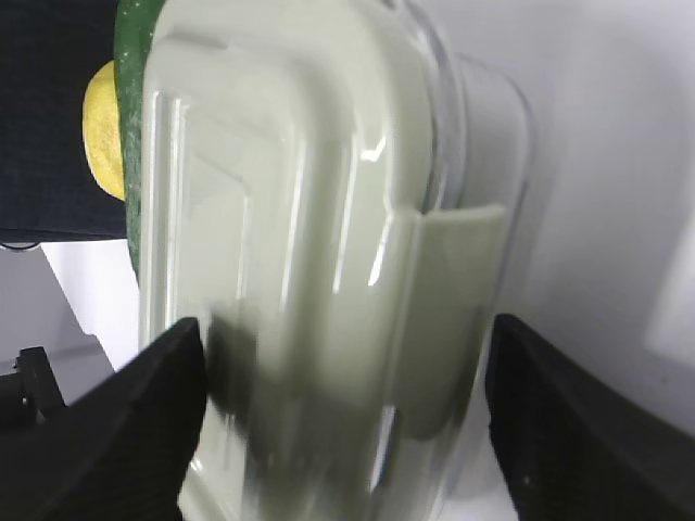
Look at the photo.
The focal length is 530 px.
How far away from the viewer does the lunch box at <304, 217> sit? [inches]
Maybe 3.4 inches.
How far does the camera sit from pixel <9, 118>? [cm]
Roughly 26.6 centimetres.
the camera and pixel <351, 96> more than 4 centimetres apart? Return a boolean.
true
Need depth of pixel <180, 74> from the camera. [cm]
Its depth is about 12.0 centimetres.
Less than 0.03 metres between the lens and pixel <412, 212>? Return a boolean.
false
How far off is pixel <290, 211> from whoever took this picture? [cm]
It's roughly 8.8 centimetres from the lens.
